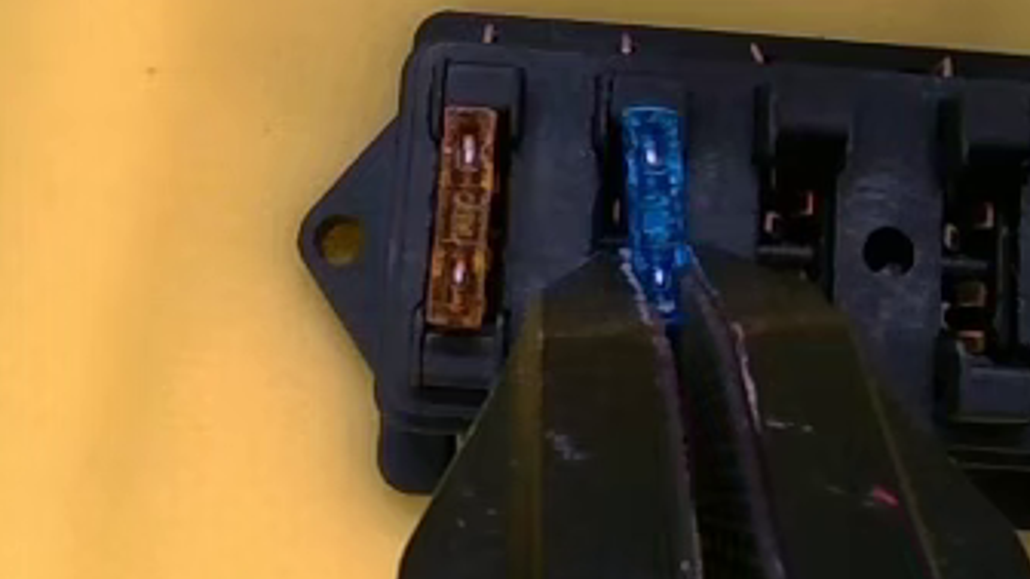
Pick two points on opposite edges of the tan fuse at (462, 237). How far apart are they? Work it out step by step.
Real span ≈ 2.0 cm
Opposite edges: (454, 330), (474, 107)
Span in pixels = √((474 - 454)² + (330 - 107)²) = 224 px
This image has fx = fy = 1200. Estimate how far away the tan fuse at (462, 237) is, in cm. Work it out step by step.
Distance = focal length × real span / span in pixels = 1200 × 2.0 / 224 = 10.7 cm
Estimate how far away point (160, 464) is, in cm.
12.1
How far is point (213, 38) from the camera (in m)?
0.130
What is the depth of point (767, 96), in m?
0.108
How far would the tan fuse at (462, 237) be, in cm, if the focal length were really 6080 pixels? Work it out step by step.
Distance = focal length × real span / span in pixels = 6080 × 2.0 / 224 = 54.3 cm
